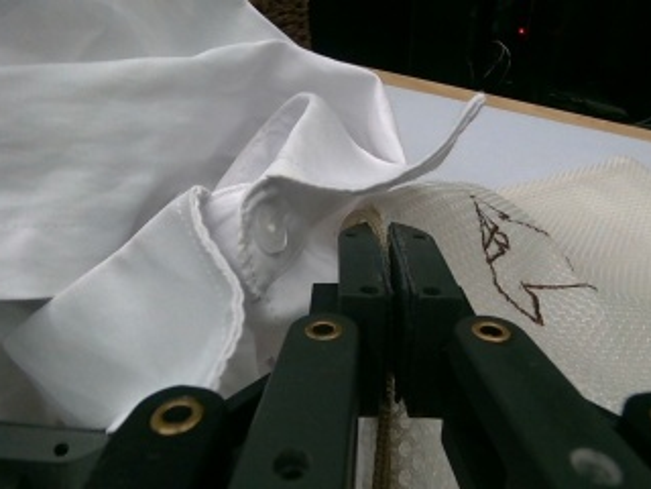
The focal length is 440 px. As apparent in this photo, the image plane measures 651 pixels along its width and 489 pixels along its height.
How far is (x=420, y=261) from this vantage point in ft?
0.288

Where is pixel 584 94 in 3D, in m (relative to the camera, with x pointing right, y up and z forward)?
(0.998, 0.576, 1.652)

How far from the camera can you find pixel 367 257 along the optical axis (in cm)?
9.1

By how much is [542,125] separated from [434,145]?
0.109 meters

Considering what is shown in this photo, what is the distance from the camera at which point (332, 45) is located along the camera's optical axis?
59.58 inches

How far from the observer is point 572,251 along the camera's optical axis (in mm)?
269

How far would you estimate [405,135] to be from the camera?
0.419 meters

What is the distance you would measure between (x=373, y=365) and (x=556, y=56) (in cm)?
178.7

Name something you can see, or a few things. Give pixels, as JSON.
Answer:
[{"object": "cream mesh bag", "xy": [645, 276]}]

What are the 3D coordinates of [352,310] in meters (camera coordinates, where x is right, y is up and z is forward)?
(0.005, -0.011, 0.077)

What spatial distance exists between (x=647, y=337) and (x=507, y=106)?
0.306 m

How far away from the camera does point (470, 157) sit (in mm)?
375

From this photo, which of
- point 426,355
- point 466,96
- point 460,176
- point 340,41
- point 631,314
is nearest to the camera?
point 426,355

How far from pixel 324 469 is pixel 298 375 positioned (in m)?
0.015

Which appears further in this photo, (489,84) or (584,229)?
(489,84)

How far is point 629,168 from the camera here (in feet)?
1.019

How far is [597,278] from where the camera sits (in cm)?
25.0

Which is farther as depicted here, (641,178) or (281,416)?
(641,178)
